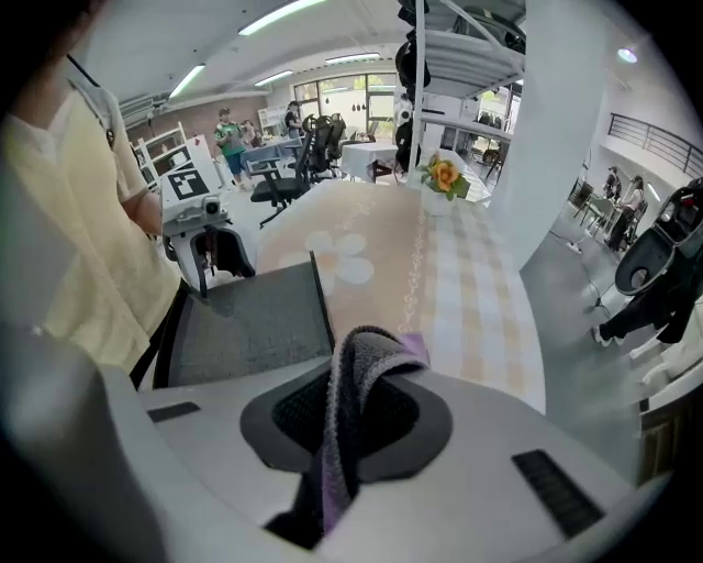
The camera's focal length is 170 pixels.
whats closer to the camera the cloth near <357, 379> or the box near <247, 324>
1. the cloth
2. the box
1.
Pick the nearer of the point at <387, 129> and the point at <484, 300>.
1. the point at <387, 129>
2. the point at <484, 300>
2.
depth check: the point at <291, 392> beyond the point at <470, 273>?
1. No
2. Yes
1.
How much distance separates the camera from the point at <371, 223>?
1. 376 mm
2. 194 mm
1.
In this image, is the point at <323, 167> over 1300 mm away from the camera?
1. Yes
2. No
1.
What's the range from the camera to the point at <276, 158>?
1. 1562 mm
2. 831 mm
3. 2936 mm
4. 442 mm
1.
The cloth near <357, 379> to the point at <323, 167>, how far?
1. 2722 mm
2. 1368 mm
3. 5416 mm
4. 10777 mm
1.
